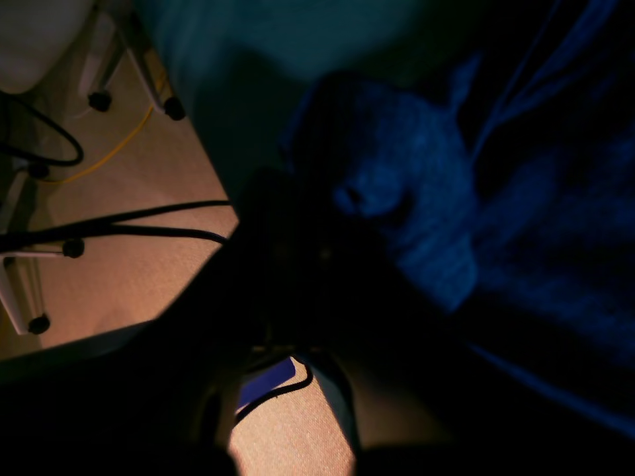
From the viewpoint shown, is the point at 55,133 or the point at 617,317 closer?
the point at 617,317

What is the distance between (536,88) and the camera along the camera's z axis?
0.415 feet

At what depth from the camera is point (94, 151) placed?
1450 mm

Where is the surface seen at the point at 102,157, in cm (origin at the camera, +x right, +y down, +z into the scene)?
(-87.7, -32.8, 143.4)

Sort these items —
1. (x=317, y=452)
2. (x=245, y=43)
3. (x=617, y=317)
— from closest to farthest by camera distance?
1. (x=617, y=317)
2. (x=245, y=43)
3. (x=317, y=452)

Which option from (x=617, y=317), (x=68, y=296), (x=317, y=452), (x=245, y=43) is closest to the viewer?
(x=617, y=317)

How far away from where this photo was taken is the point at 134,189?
4.520ft

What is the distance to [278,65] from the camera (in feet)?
0.569

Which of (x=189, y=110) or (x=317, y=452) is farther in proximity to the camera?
(x=317, y=452)

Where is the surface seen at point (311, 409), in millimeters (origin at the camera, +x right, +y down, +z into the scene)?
(-19, 483, 1020)

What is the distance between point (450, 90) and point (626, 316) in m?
0.094

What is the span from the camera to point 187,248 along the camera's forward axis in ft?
4.261

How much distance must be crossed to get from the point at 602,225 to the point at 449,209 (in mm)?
53

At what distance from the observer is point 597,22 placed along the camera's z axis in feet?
0.411

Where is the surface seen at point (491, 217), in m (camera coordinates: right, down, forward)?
(0.061, -0.007, 0.131)

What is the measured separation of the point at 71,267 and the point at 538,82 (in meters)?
1.794

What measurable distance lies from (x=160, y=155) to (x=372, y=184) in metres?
1.404

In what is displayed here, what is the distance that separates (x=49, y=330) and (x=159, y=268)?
0.707 m

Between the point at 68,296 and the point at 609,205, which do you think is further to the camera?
the point at 68,296

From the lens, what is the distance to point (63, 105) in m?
1.509

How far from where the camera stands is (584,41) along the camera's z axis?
0.123m

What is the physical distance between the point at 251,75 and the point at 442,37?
8.9 cm

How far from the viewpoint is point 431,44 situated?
0.148 meters
